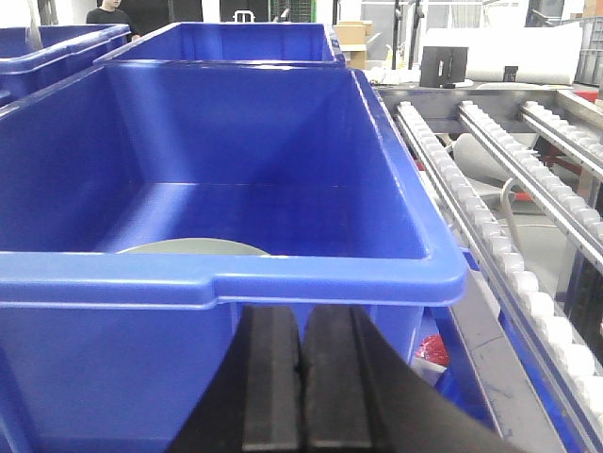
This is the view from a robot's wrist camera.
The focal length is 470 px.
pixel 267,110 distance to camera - 25 in
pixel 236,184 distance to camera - 26 in
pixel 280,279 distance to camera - 8 in
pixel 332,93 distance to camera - 24 in
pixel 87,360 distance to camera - 10 in
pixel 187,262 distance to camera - 8 in
